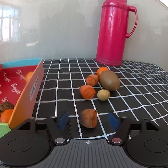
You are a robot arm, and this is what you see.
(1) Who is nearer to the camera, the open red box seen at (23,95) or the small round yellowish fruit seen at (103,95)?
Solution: open red box
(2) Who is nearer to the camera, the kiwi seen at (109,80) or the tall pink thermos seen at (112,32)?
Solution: kiwi
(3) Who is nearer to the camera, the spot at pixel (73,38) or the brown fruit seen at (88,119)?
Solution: brown fruit seen at (88,119)
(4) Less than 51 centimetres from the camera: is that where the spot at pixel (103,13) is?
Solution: yes
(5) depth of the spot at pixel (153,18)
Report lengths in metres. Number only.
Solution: 0.413
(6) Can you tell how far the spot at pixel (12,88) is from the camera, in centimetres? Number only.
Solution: 21.4
